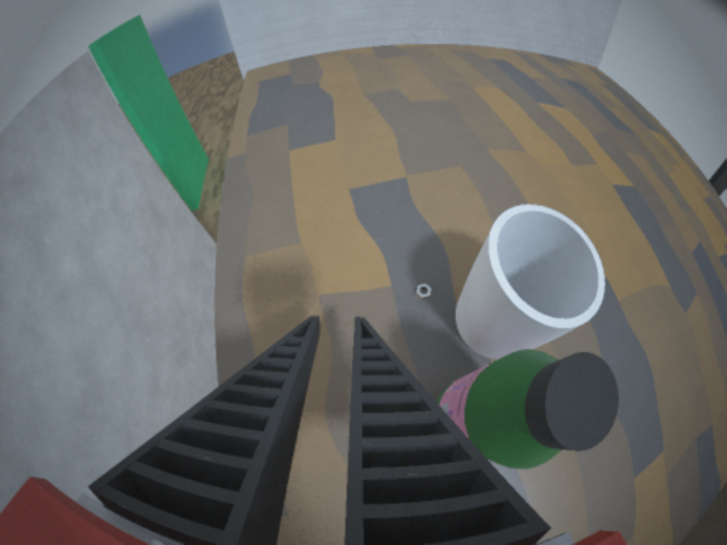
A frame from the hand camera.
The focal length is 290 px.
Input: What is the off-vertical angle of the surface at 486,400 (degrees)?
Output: 27°
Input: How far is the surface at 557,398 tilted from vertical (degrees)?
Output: 90°
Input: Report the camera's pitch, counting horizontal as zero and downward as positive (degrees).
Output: 62°
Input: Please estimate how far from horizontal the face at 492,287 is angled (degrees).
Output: 90°
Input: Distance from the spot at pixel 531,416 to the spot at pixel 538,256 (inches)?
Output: 5 inches
